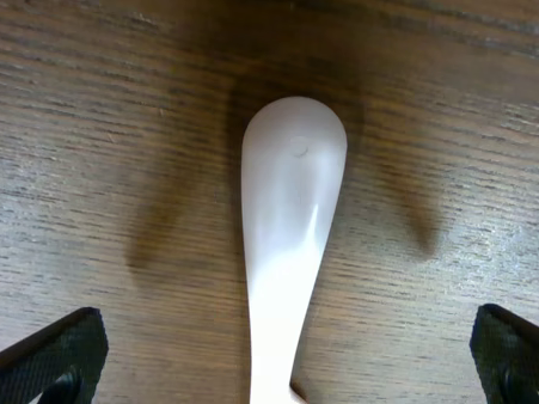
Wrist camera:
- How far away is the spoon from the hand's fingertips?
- 0.047 m.
